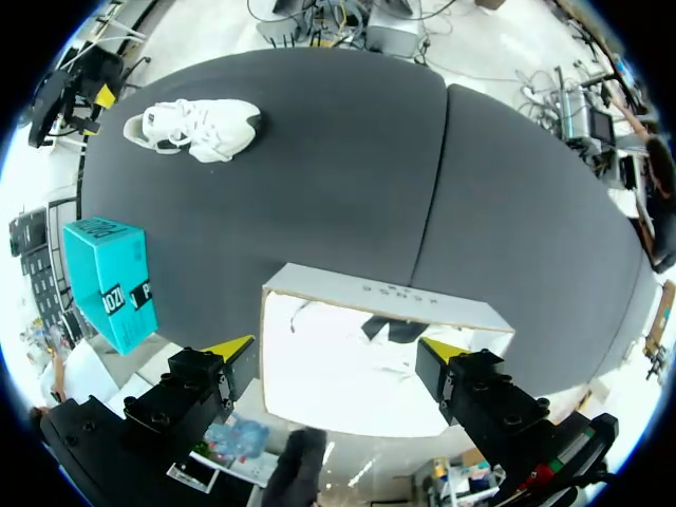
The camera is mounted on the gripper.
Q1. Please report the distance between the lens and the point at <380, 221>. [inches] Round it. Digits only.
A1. 13

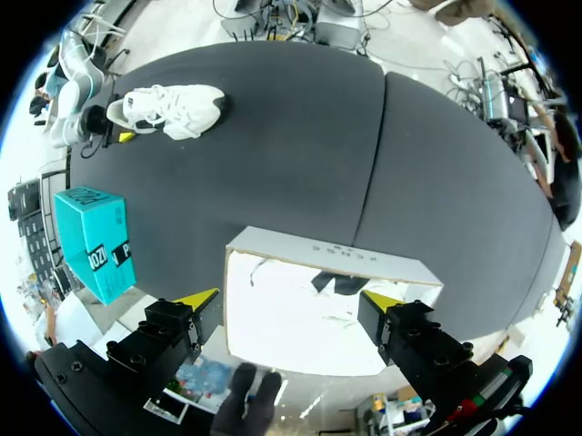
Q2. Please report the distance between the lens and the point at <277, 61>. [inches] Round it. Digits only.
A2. 11

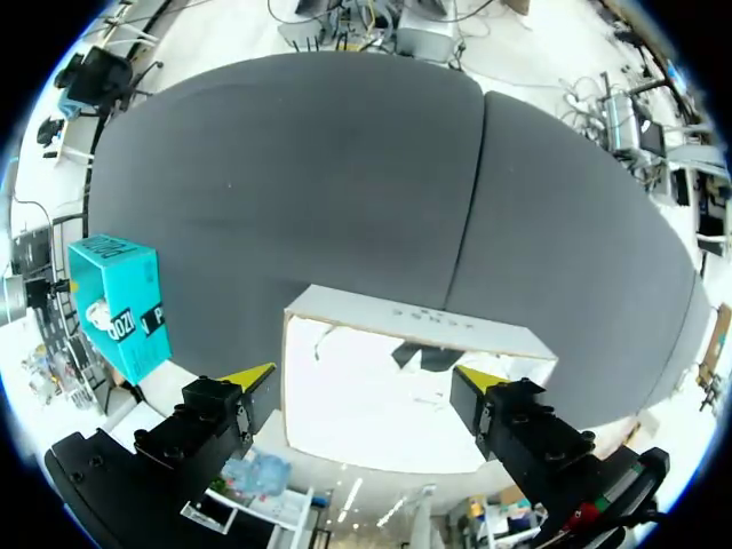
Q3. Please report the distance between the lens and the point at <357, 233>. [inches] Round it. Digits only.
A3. 13

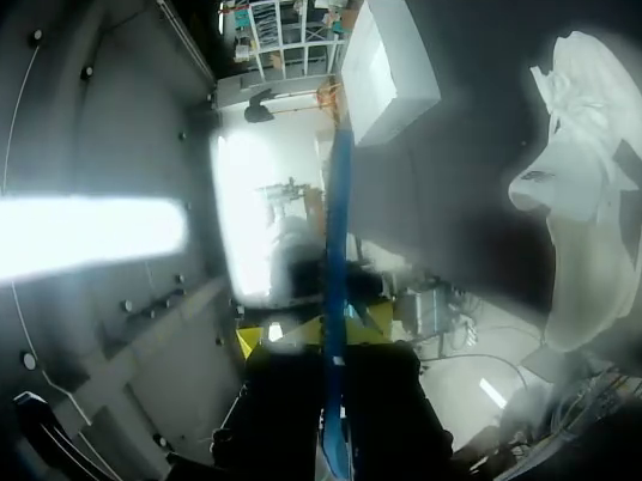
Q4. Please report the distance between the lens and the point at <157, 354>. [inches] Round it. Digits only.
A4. 98

